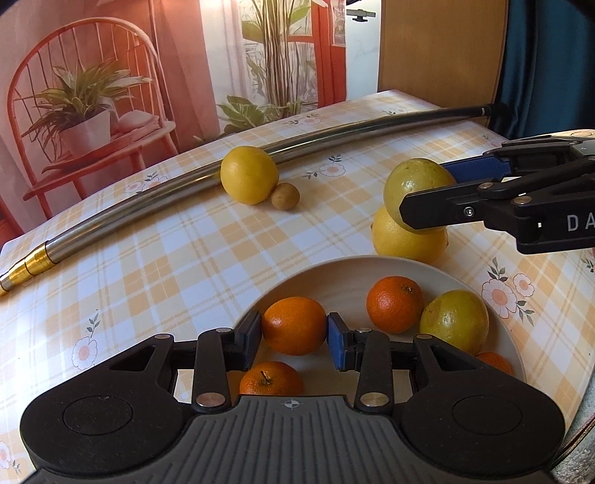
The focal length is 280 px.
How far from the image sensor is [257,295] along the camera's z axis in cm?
21.1

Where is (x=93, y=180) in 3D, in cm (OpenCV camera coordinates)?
(-51.3, -18.4, 57.0)

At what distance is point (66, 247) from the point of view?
23.8 cm

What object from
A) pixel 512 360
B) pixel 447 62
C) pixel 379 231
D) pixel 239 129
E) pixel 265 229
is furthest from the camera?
pixel 239 129

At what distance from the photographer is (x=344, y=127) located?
1.133ft

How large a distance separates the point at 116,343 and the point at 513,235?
25.9 centimetres

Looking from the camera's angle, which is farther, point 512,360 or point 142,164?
point 142,164

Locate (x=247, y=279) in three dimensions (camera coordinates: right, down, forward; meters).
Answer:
(-0.036, 0.023, 0.222)

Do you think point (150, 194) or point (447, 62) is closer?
point (150, 194)

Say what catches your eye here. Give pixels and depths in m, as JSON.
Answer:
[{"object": "yellow lemon", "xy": [248, 174], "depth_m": 0.250}, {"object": "shallow cream plate", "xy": [334, 274], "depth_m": 0.193}, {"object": "round orange mandarin", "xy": [293, 325], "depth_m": 0.137}]

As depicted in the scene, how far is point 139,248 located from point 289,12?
656 mm

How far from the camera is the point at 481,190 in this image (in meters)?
0.098

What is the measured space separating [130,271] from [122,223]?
68mm

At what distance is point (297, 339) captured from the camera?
136 mm

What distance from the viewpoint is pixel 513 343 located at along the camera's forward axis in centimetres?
13.4

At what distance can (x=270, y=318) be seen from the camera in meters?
0.143

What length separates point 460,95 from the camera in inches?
20.31

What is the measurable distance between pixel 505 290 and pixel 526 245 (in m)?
0.162
